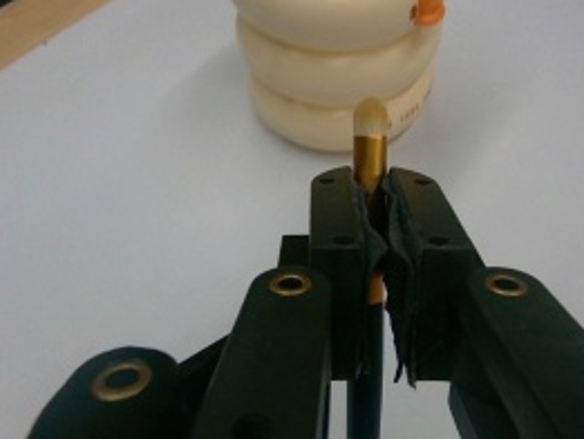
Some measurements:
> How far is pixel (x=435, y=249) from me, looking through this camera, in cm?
Pixel (x=435, y=249) sits about 8.0 cm away.
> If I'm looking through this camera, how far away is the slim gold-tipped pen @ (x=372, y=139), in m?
Approximately 0.111 m.
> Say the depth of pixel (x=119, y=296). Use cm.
23.3 cm, roughly.
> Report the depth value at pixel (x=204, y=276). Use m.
Pixel (x=204, y=276) sits about 0.234 m away.
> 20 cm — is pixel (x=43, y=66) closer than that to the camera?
No.
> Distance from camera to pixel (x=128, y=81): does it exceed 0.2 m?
Yes.
